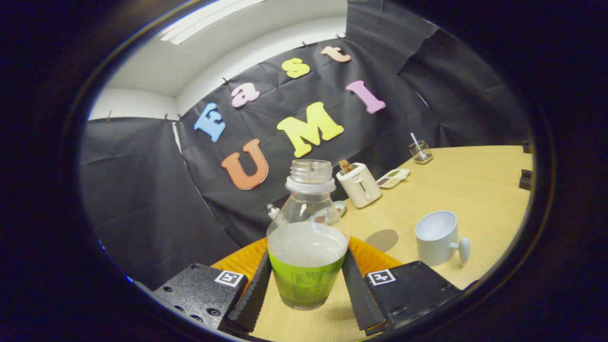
Along the camera's viewing axis, the spot at (385,211) is 457 millimeters out.
The camera is separated from the spot at (393,233) by 320 millimeters.
Taking depth into account, the spot at (183,126) and the spot at (385,211) are 1579 millimeters apart.
In this image, the depth of the spot at (215,201) is roughly 883 millimeters.
From the lens, the spot at (183,126) is about 983 millimeters away.
